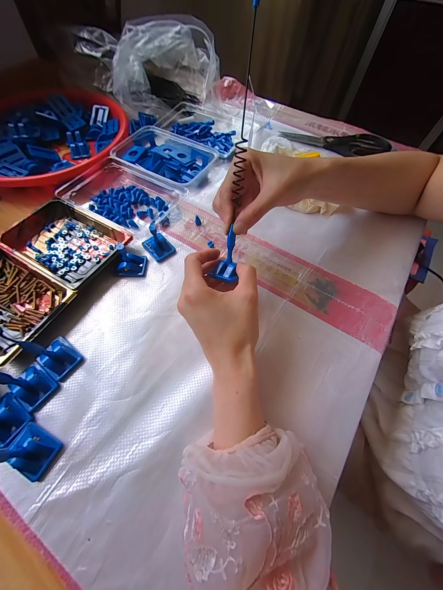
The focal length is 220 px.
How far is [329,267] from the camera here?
325 mm

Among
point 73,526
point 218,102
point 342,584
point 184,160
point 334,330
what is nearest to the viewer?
point 73,526

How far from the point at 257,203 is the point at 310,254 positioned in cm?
15.2

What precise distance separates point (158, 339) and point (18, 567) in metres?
0.22

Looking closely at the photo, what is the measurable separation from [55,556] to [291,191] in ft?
1.31

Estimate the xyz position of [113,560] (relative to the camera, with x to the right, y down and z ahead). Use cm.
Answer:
(-9.1, 22.2, 18.5)

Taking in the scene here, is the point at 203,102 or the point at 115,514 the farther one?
the point at 203,102

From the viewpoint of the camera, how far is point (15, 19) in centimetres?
44.2

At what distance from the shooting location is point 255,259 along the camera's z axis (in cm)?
32.9

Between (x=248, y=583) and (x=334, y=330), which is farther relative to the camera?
(x=334, y=330)

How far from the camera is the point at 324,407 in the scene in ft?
0.78

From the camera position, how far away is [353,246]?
1.167 ft

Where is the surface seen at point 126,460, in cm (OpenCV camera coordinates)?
(-9.2, 16.1, 21.4)

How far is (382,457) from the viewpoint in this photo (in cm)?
30.4

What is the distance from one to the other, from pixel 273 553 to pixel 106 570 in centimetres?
15.1

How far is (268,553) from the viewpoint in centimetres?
13.6

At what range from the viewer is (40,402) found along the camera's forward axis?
238 millimetres

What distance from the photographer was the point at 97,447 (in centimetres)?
22.2

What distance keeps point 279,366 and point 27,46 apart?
2.670ft

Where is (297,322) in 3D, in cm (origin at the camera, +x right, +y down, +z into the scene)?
(9.6, 3.5, 28.1)

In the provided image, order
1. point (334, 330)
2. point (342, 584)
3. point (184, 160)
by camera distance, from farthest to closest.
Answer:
point (342, 584)
point (184, 160)
point (334, 330)

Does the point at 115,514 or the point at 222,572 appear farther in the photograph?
the point at 115,514

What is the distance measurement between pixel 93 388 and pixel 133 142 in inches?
16.72
